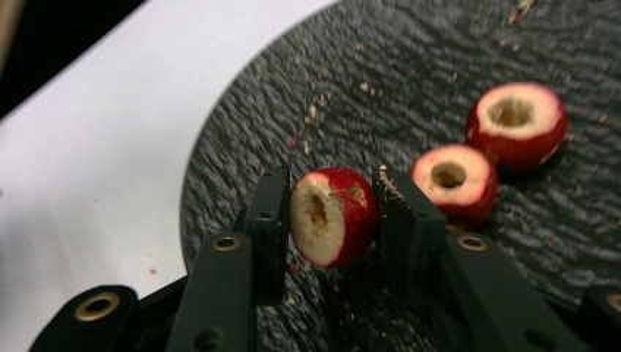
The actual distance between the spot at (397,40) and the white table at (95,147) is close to 0.250 m.
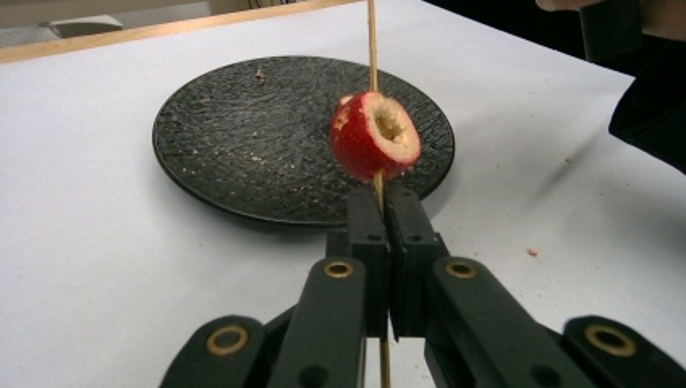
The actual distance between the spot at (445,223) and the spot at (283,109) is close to 0.154 m.
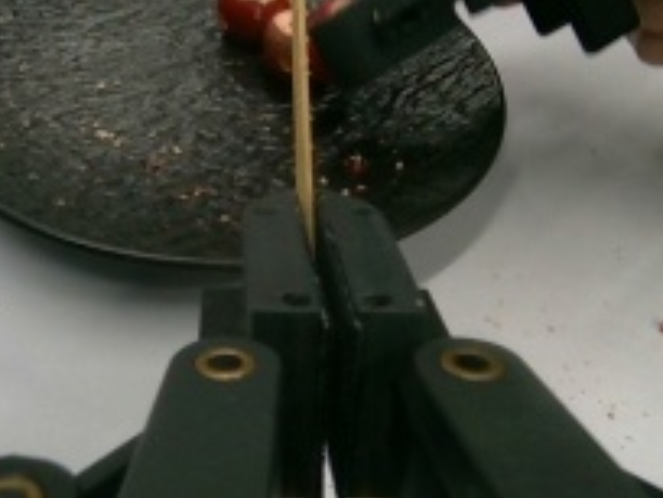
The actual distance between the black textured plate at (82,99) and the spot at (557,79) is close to 0.199 m.
